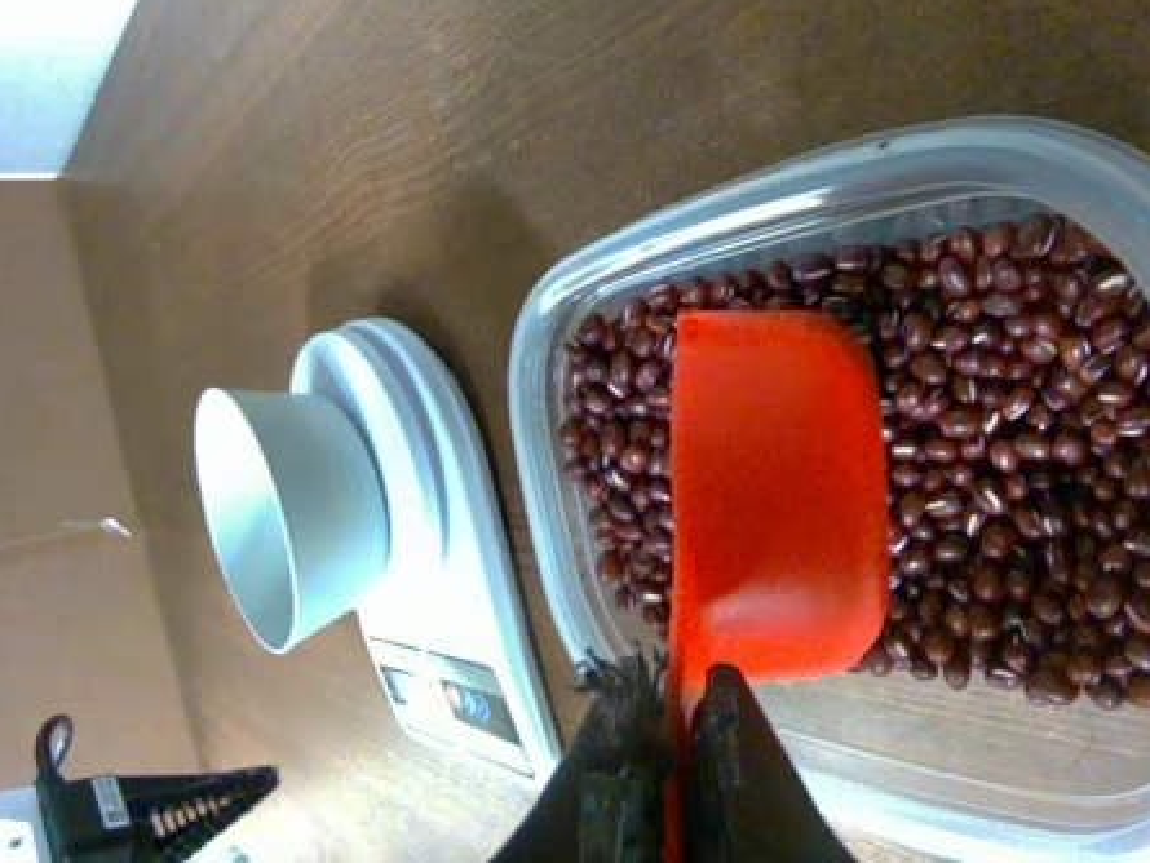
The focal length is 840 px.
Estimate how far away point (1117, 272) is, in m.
0.142
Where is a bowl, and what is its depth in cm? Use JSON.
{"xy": [285, 515], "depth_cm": 32.5}
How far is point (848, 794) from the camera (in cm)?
15.5
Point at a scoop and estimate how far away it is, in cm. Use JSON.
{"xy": [771, 492], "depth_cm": 11.6}
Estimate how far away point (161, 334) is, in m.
0.766
